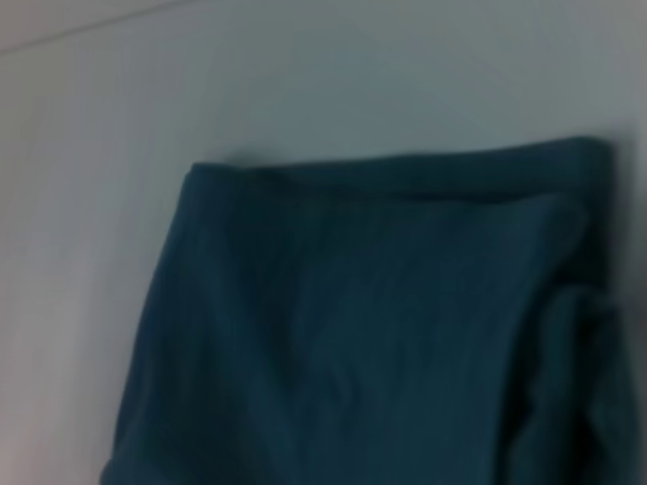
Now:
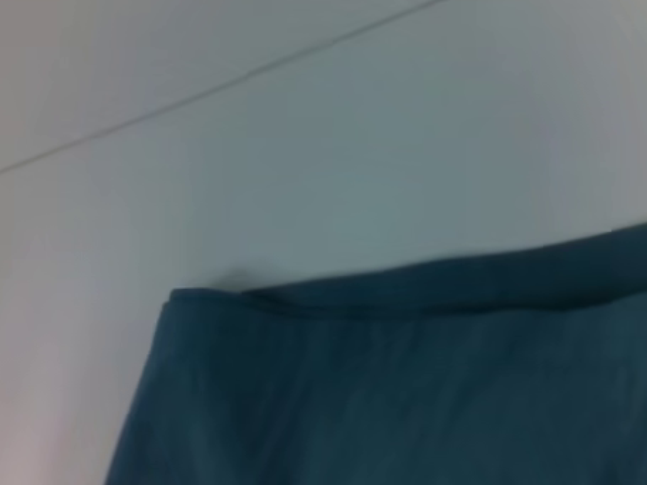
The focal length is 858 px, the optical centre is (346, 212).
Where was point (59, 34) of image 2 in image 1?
out of view
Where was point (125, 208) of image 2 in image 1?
[152, 87]
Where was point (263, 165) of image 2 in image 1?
[271, 62]
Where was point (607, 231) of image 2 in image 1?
[533, 142]
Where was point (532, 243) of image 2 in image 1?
[478, 147]
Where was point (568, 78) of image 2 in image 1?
[519, 14]
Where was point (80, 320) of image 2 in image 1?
[113, 181]
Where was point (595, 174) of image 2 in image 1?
[530, 96]
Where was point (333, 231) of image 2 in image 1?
[326, 124]
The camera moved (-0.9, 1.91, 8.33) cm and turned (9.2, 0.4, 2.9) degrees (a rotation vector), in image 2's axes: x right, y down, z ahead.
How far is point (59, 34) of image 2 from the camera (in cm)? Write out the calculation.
Match in image 1: out of view, so can't triangulate
Estimated depth: about 64.9 cm
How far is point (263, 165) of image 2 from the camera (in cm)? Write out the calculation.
Match in image 1: (271, 62)
Lens distortion: small
Without the rotation = (271, 62) rotated by (-9.2, -0.4, -2.9) degrees = (262, 205)
Disparity in y = 205 - 165 = 40 px
Pixels from centre = 205 - 212 = -7 px
Depth = (focal length * move down - pixels from centre * move ahead) / disparity = (858 * 1.91 - (-7) * 8.33) / 40 = (1638.78 - (-58.31)) / 40 = 1697.09 / 40 = 42.4 cm
